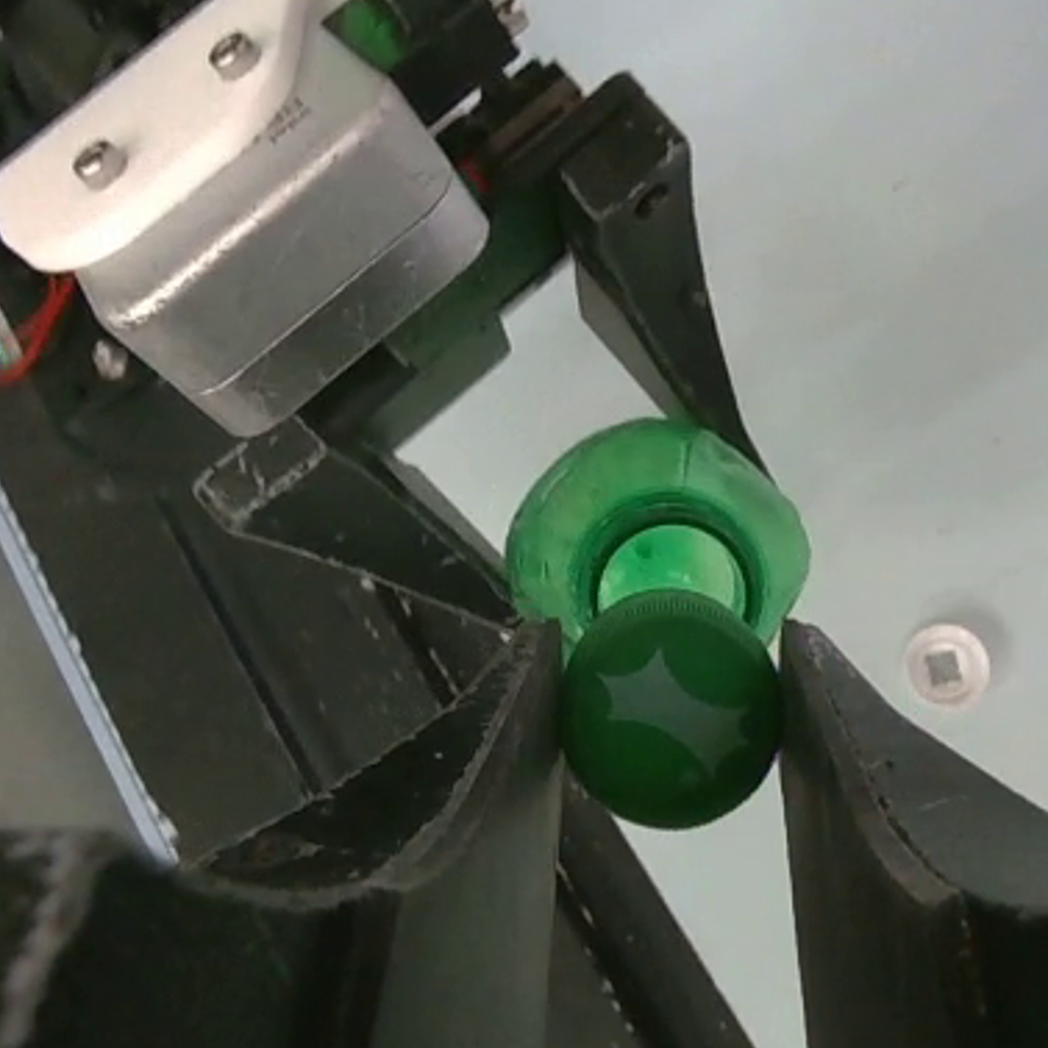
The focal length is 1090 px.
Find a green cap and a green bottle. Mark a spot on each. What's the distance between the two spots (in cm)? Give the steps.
Green cap: at (674, 688), depth: about 12.7 cm
Green bottle: at (654, 543), depth: about 18.9 cm
Gap in the image plane: about 1.6 cm
Depth gap = 18.9 - 12.7 = 6.2 cm
Straight-line distance = sqrt(gap in the image plane^2 + depth gap^2) = sqrt(1.6^2 + 6.2^2) = 6.4 cm
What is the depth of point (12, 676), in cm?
44.4
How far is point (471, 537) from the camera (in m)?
0.233
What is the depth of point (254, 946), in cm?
3.3
